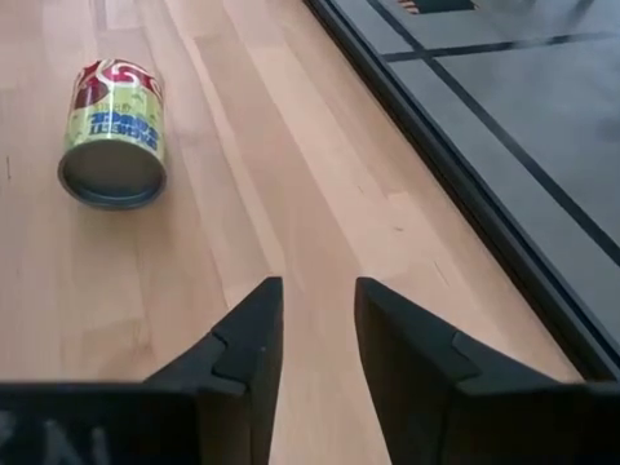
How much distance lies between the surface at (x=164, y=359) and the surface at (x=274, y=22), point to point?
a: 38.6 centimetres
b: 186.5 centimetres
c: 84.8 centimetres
a
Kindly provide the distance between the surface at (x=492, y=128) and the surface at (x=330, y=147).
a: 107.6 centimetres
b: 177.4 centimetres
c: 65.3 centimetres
b
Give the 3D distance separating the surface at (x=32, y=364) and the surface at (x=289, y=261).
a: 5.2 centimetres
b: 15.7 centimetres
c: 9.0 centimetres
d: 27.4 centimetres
b
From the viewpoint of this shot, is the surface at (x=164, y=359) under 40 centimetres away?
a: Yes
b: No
a
